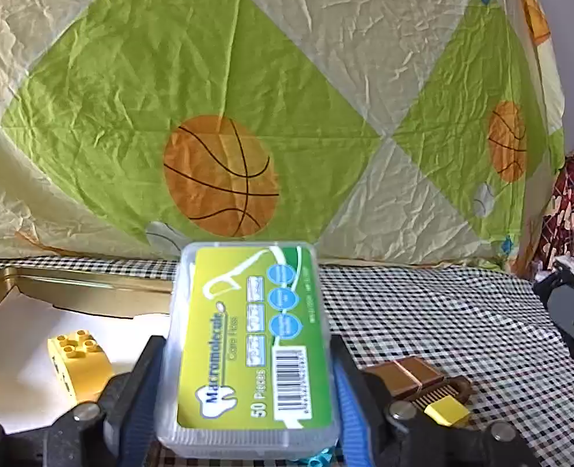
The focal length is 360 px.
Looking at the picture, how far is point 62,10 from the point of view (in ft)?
1.030

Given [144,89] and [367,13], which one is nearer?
[144,89]

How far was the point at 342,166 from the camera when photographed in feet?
1.622

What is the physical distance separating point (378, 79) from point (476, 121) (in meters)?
0.223

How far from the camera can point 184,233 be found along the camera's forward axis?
46.2cm

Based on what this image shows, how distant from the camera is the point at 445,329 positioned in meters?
0.392

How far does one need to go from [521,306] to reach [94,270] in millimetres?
656

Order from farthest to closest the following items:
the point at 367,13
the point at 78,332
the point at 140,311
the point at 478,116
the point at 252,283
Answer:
the point at 478,116, the point at 367,13, the point at 140,311, the point at 78,332, the point at 252,283

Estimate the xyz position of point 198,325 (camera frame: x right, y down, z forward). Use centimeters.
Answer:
(-2.7, 2.8, 10.4)

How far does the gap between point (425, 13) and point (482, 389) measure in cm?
54.7

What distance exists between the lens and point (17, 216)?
385 millimetres

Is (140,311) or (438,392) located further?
(140,311)

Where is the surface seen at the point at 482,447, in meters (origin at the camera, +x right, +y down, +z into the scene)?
(0.049, 0.050, 0.065)

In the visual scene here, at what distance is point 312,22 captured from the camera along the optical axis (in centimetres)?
42.7

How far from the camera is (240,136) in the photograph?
43.8cm

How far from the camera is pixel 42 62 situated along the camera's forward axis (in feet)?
1.070

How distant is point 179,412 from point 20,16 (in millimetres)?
498

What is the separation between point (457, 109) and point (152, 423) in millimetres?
623

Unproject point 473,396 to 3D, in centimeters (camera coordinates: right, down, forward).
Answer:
(17.6, 14.4, 26.8)

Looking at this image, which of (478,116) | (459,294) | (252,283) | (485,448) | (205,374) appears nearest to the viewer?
(485,448)

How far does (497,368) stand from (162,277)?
0.411m

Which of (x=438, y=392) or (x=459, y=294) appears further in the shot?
(x=459, y=294)

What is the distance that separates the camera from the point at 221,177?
0.445m
